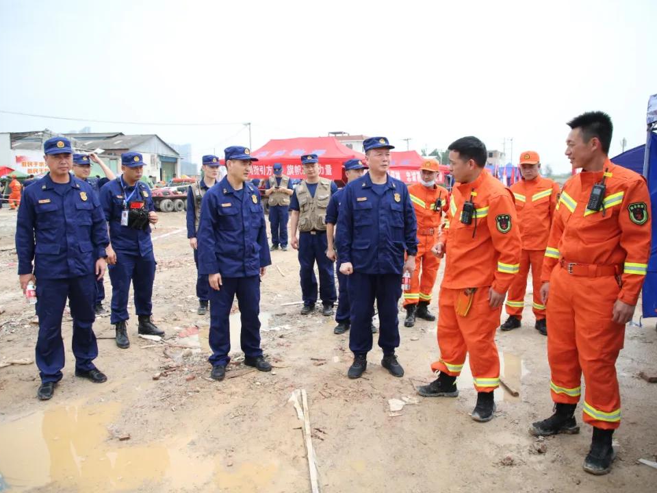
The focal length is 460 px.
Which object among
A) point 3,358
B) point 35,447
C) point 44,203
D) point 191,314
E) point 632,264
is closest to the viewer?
point 632,264

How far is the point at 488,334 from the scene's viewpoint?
3.48m

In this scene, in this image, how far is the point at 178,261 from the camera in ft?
34.2

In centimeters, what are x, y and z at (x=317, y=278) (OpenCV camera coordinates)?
(-21, 62, 894)

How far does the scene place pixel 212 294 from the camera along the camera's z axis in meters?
4.30

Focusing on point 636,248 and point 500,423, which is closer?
point 636,248

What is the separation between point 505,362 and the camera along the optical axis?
4789 mm

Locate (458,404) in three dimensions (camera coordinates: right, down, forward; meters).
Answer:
(1.08, 1.32, 3.86)

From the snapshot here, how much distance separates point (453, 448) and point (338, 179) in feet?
60.0

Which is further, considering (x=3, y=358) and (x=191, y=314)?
(x=191, y=314)

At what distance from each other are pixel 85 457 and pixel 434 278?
14.4 ft

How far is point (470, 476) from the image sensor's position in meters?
2.94

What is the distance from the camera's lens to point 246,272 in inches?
169

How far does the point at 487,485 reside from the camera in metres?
2.85

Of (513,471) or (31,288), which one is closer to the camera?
(513,471)

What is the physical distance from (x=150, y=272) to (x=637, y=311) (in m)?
6.59

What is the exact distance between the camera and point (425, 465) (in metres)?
3.05

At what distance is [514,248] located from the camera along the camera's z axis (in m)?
3.32

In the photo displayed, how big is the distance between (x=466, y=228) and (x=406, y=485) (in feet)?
6.07

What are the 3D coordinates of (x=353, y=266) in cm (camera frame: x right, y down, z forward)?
(23, 18, 425)

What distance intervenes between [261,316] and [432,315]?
238 centimetres

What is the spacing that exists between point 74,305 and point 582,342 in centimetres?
416

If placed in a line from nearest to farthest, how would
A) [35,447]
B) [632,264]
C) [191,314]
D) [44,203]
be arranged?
[632,264] → [35,447] → [44,203] → [191,314]
